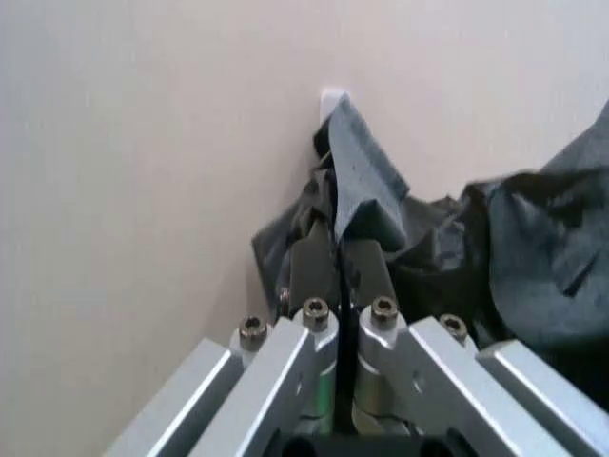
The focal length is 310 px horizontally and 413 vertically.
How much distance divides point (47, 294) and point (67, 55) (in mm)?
194

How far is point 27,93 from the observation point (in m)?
0.316

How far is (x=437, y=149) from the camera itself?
518 mm

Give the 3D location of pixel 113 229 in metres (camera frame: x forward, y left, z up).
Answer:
(0.352, 0.217, 0.002)

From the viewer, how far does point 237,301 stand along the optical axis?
41.0cm

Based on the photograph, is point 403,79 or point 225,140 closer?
point 225,140

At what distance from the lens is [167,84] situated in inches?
14.34

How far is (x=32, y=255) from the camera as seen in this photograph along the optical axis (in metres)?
0.325

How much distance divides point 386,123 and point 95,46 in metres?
0.388

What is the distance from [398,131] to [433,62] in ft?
0.369

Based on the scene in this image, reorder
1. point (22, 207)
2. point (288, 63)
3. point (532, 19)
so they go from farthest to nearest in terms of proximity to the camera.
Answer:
point (532, 19), point (288, 63), point (22, 207)

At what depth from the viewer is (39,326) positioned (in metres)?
0.331

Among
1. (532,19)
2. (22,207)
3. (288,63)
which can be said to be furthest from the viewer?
(532,19)

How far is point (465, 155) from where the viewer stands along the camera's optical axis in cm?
54.2

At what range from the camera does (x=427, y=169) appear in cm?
51.3

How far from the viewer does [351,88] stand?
0.453 metres

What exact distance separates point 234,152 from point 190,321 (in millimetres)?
170

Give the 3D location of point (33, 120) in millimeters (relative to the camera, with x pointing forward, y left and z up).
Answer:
(319, 281, 87)

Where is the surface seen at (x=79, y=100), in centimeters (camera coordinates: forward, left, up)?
(33.3, 24.3, 10.7)

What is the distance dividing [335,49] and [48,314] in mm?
433

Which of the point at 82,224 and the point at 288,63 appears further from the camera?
the point at 288,63

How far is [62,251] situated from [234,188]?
196 mm

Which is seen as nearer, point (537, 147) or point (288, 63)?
point (288, 63)
